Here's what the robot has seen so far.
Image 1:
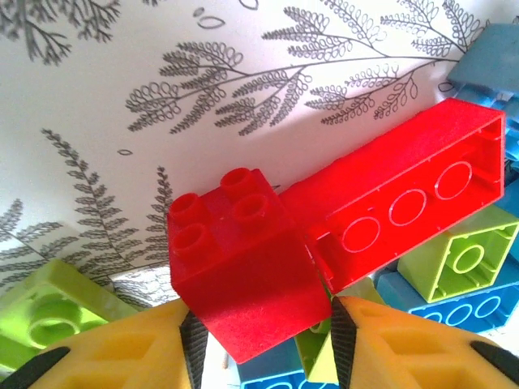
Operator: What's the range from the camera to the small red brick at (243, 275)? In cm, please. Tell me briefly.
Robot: The small red brick at (243, 275) sits about 7.7 cm away.
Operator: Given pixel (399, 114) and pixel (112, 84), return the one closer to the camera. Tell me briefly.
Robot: Pixel (112, 84) is closer to the camera.
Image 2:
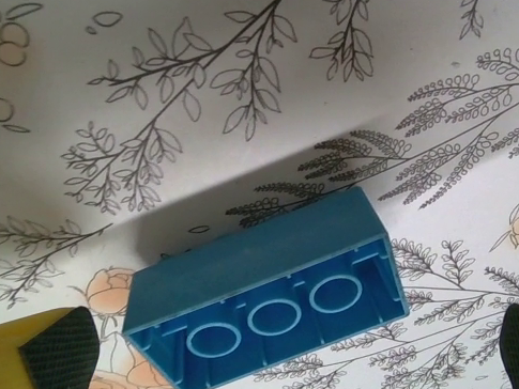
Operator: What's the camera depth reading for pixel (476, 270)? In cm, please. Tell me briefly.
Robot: 13.7 cm from the camera.
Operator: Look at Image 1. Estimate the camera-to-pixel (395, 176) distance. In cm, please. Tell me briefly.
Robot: It's 8.5 cm away.
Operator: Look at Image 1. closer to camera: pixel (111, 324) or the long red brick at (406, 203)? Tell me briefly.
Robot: Pixel (111, 324).
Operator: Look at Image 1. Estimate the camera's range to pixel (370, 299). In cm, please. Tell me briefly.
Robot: It's about 11.8 cm away.
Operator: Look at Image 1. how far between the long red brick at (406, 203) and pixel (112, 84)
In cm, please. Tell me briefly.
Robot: It's about 8.6 cm.
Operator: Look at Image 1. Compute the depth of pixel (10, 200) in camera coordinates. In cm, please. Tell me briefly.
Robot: Looks like 8.1 cm.
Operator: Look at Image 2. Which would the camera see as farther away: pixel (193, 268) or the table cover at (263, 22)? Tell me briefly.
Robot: pixel (193, 268)
